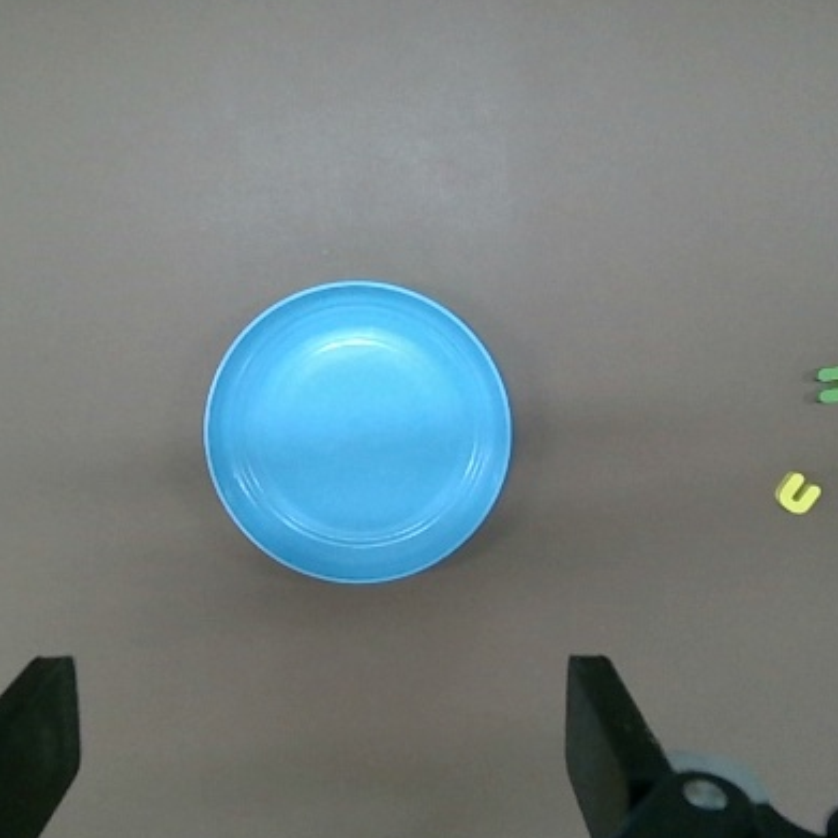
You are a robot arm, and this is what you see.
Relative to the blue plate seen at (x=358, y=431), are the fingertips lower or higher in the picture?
lower

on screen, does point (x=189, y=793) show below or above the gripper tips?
below

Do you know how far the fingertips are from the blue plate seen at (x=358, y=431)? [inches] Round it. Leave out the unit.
15

